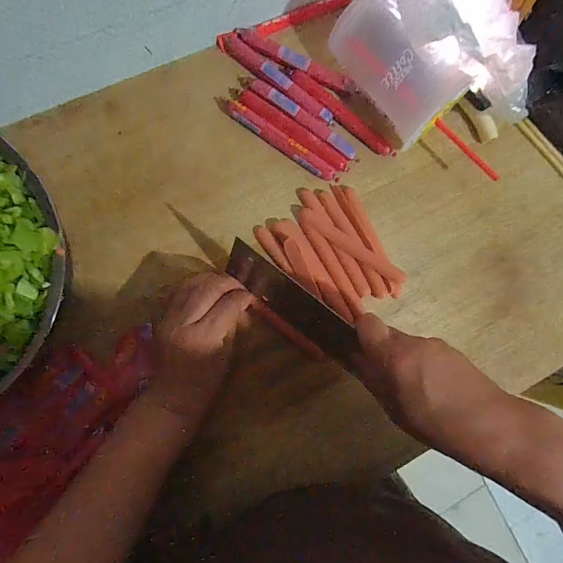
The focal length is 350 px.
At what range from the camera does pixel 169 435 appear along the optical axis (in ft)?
1.027

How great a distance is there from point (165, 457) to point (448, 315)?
321mm

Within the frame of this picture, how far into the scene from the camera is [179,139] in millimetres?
365

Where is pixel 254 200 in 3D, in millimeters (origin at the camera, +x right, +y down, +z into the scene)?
(-29, -87, 371)

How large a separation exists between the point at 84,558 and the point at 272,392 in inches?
7.30

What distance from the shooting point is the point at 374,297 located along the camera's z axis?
37.0 cm

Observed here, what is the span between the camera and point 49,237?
0.823 ft

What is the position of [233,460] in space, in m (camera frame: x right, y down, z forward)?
(-0.044, 0.162, 0.314)

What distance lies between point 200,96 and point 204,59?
1.53 inches

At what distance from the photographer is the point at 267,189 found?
0.373m

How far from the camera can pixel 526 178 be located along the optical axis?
1.312 feet

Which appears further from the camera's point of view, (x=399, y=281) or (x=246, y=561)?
(x=399, y=281)

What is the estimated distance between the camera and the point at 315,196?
37.3 cm

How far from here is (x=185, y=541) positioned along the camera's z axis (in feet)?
0.915

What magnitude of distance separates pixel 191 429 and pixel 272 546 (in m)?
0.118

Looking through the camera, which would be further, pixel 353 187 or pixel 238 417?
pixel 353 187

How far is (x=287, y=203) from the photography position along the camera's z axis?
1.220 ft

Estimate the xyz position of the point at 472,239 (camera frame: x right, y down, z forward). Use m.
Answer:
(0.220, -0.049, 0.399)

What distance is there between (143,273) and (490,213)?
0.395 meters

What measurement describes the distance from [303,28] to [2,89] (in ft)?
1.007
